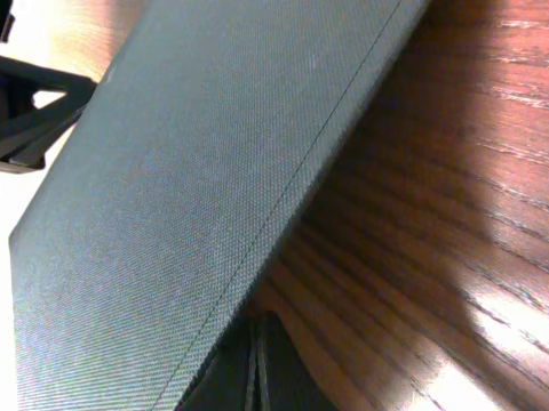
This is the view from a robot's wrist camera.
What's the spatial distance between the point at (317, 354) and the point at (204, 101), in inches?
3.7 in

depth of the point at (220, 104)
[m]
0.120 m

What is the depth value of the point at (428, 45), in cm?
8.6 cm

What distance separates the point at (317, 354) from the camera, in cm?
12.0 cm

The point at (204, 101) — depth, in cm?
12.7 cm

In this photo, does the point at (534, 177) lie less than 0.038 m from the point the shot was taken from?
No

